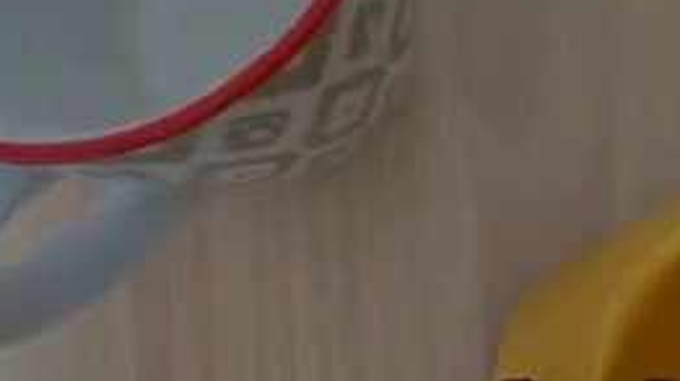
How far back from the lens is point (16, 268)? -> 13.3 cm
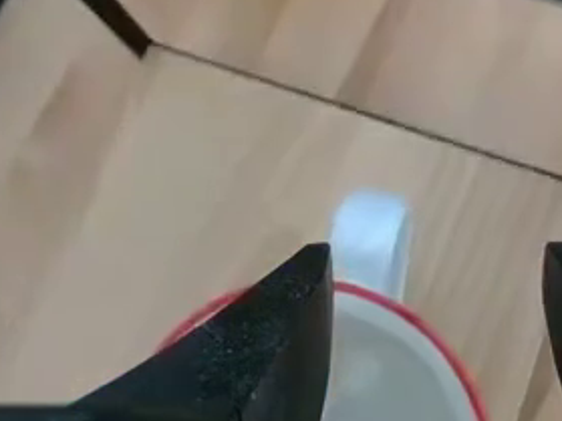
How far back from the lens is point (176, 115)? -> 28.4 cm
